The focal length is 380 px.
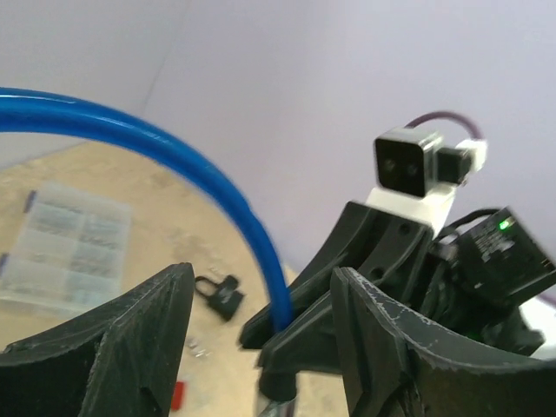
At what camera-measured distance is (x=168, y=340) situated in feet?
0.38

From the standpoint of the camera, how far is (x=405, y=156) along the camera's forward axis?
0.823 feet

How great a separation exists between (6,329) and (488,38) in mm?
766

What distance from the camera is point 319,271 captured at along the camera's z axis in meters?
0.23

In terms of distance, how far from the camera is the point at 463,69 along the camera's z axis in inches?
23.44

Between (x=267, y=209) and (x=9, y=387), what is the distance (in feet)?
2.55

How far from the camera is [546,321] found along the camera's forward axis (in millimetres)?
336

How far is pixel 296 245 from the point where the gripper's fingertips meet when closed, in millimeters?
692

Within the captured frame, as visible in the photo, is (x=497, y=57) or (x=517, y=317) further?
(x=497, y=57)

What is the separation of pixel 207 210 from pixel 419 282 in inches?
23.87

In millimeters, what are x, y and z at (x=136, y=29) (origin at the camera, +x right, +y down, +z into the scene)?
(-240, -303, 634)

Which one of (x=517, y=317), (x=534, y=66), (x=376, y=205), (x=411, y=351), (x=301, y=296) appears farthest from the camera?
(x=534, y=66)

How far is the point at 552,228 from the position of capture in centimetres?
63.9

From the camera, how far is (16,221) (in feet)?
1.76

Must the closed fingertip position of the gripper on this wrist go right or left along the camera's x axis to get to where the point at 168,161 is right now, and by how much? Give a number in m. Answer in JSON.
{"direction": "left", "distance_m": 0.032}

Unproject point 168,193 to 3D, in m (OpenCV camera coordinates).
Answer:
(-0.223, -0.031, 0.760)

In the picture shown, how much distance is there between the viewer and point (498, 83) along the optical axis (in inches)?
23.06

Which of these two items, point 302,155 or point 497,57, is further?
point 302,155

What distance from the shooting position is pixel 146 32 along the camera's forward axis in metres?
0.66

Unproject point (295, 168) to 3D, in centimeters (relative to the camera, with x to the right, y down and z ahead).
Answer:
(3.6, -8.0, 76.5)

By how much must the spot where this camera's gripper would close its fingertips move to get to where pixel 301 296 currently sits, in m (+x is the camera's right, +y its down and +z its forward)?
(0.020, 0.026, 0.067)

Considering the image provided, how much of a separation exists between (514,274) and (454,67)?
448mm

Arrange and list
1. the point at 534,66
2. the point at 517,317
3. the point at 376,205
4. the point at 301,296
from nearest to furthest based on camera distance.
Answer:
the point at 301,296 → the point at 376,205 → the point at 517,317 → the point at 534,66

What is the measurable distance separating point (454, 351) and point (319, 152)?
0.68 metres

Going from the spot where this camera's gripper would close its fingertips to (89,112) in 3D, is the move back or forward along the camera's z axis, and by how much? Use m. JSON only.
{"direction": "back", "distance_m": 0.038}

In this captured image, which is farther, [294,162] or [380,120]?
[294,162]

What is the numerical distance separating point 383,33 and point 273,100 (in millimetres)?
229
